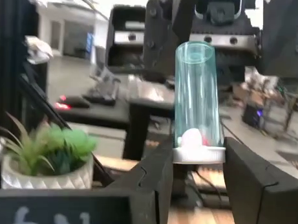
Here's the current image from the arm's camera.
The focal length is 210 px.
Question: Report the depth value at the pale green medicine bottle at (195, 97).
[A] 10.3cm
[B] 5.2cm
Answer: A

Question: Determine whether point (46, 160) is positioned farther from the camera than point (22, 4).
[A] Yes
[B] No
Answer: B

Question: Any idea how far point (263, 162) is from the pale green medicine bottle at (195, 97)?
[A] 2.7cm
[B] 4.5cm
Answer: B

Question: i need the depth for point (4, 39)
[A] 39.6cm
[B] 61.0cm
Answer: A

